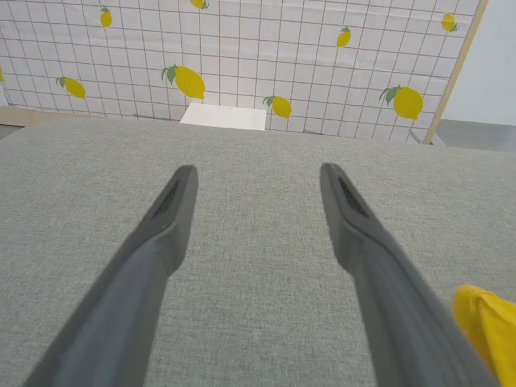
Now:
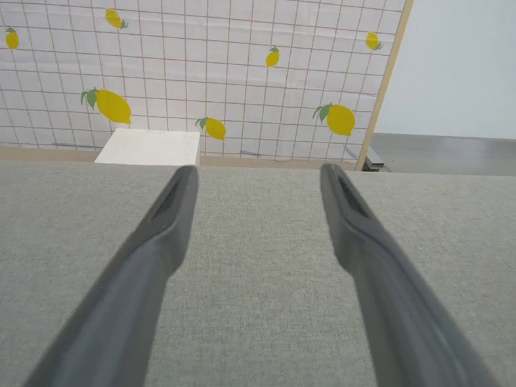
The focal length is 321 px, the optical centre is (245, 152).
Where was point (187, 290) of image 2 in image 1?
[299, 221]
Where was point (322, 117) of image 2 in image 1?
[389, 100]
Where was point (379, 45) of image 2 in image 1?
[455, 27]
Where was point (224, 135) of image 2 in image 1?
[289, 113]
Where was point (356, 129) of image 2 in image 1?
[424, 112]
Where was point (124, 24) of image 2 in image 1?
[205, 5]
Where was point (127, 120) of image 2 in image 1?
[200, 96]
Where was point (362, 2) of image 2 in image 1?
out of view
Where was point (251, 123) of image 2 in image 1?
[317, 103]
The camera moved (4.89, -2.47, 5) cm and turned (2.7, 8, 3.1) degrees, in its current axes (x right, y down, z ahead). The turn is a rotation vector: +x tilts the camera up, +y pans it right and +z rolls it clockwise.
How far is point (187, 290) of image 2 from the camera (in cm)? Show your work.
Match in image 1: (299, 221)
Lens distortion: small
Corrected for the turn = (299, 221) rotated by (-2.7, -8, -3.1) degrees = (258, 234)
Parallax in x = 258 - 187 = 71 px
Pixels from centre = 258 - 245 = 13 px
Depth = (focal length × move right - pixels from centre × move ahead) / parallax = (321 × 4.89 - 13 × 5) / 71 = (1569.69 - 65) / 71 = 1504.69 / 71 = 21.2 cm
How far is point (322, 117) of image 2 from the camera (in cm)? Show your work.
Match in image 1: (389, 100)
Lens distortion: small
Corrected for the turn = (389, 100) rotated by (-2.7, -8, -3.1) degrees = (335, 112)
Parallax in x = 335 - 322 = 13 px
Pixels from centre = 335 - 245 = 90 px
Depth = (focal length × move right - pixels from centre × move ahead) / parallax = (321 × 4.89 - 90 × 5) / 13 = (1569.69 - 450) / 13 = 1119.69 / 13 = 86.1 cm
